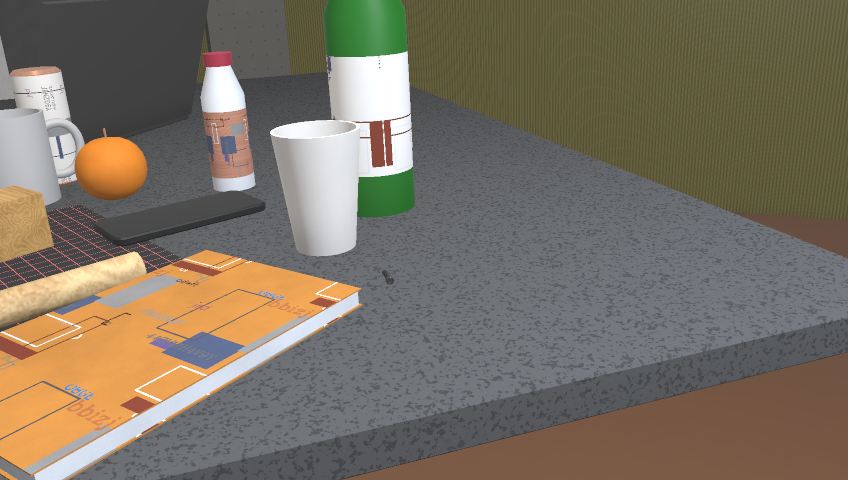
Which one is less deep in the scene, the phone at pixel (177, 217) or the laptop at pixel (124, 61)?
It looks like the phone is nearer.
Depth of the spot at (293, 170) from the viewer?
Depth: 592 mm.
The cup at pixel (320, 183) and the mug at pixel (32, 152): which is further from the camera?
The mug is farther.
